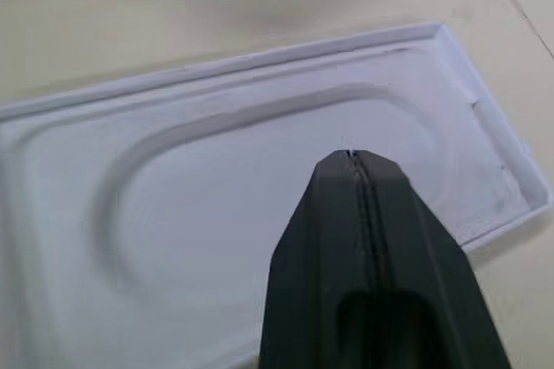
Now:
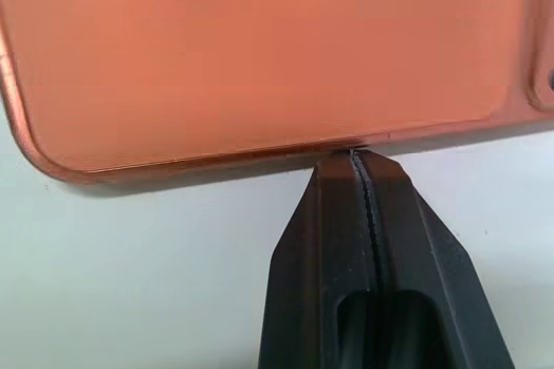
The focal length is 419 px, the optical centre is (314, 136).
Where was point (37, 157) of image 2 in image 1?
out of view
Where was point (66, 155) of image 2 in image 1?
out of view
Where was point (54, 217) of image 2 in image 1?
out of view
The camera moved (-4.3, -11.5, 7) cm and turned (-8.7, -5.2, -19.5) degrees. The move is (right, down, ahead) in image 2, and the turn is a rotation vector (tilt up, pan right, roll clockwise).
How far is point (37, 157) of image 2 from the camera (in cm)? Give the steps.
Match in image 1: out of view, so can't triangulate
Estimated depth ≈ 7.8 cm
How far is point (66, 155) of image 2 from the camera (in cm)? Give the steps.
Match in image 1: out of view, so can't triangulate
Estimated depth ≈ 7.9 cm
